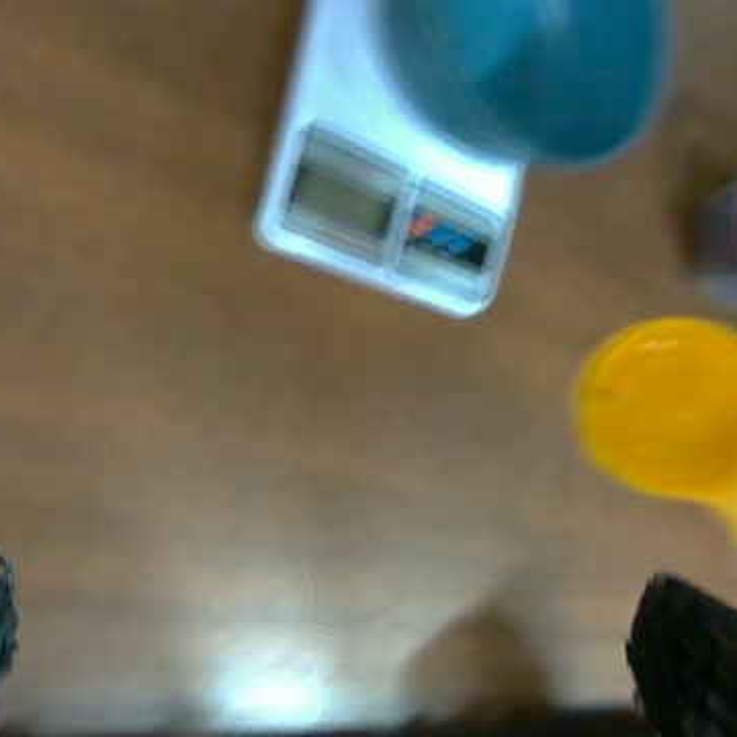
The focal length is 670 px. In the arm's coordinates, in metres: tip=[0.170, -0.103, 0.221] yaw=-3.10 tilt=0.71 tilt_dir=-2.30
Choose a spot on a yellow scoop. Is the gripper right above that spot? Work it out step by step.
Yellow scoop: at (686, 398)
Where the gripper would land: (58, 455)
Error right in the image ≈ 0.182 m
Error up in the image ≈ 0.029 m
Image right, in the arm's axes = (cos(yaw), sin(yaw)) = (cos(-3.10), sin(-3.10)) = (-0.999, -0.042)
Image up, in the arm's axes = (-sin(yaw), cos(yaw)) = (0.042, -0.999)
Move = error right × image right + error up × image up = 0.182 × (-0.999, -0.042) + 0.029 × (0.042, -0.999) = (-0.181, -0.037) m
New position = tip + move = (0.170, -0.103) + (-0.181, -0.037) = (-0.011, -0.140) m
Distance to move = √((-0.181)² + (-0.037)²) = 0.185 m
Lined up (within 0.02 m)? 0.185 ≥ 0.02, so no
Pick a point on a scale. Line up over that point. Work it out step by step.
Scale: at (389, 205)
Where the gripper would land: (58, 455)
Error right in the image ≈ 0.164 m
Error up in the image ≈ 0.133 m
Image right, in the arm's axes = (cos(yaw), sin(yaw)) = (cos(-3.10), sin(-3.10)) = (-0.999, -0.042)
Image up, in the arm's axes = (-sin(yaw), cos(yaw)) = (0.042, -0.999)
Move = error right × image right + error up × image up = 0.164 × (-0.999, -0.042) + 0.133 × (0.042, -0.999) = (-0.158, -0.140) m
New position = tip + move = (0.170, -0.103) + (-0.158, -0.140) = (0.012, -0.243) m
Distance to move = √((-0.158)² + (-0.140)²) = 0.211 m
Lined up before moving (within 0.02 m)? 0.211 ≥ 0.02, so no
